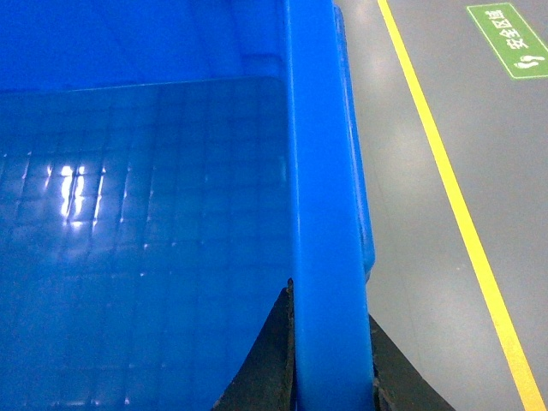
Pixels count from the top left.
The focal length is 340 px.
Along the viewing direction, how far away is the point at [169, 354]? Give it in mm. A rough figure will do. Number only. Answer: 224
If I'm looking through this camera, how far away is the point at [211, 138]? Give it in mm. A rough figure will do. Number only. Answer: 283
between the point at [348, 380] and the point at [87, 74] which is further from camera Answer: point at [87, 74]
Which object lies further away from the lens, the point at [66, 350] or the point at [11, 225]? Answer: point at [11, 225]
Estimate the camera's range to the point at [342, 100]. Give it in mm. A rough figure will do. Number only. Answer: 90
